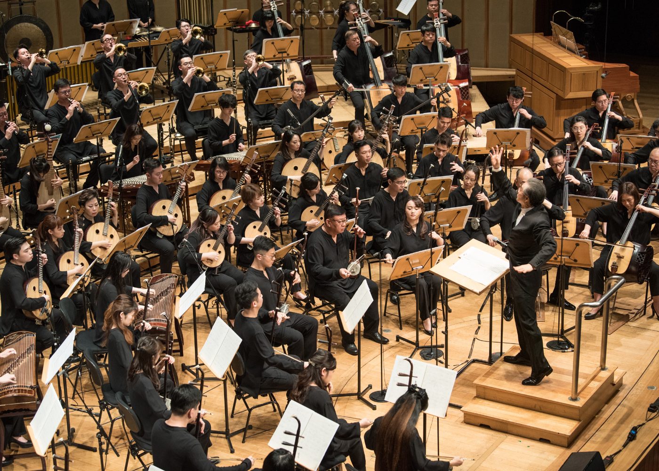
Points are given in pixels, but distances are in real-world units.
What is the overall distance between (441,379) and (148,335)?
2.84m

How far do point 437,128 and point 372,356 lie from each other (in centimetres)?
563

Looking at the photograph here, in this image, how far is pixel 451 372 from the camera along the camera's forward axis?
10031 mm

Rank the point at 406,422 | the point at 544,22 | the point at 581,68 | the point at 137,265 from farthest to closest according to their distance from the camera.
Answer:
the point at 544,22
the point at 581,68
the point at 137,265
the point at 406,422

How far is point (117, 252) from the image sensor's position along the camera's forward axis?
44.3ft

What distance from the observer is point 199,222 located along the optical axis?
15.2 m

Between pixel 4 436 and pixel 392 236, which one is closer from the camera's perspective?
pixel 4 436

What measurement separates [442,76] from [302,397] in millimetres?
11728

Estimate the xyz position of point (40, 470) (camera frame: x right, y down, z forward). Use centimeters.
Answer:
(-202, 164, 1194)

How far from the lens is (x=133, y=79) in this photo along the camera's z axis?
2112 centimetres

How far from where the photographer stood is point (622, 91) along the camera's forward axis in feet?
76.7

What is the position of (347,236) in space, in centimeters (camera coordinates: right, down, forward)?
(16, 1, 1548)

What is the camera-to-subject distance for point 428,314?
50.1 ft

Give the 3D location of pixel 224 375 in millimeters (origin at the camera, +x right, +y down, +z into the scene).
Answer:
(-699, 931, 11352)

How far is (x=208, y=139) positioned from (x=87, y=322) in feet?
14.5

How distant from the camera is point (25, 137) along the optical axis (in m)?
18.6

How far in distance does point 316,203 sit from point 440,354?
2.94m

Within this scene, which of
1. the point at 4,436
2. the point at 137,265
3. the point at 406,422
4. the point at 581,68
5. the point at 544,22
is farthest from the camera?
the point at 544,22

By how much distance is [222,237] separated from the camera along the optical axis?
15.0 m

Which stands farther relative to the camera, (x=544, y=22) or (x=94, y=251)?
(x=544, y=22)

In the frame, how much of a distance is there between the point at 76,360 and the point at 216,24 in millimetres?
11844

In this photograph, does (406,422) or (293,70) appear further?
(293,70)

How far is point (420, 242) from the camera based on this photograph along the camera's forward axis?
15.8 meters
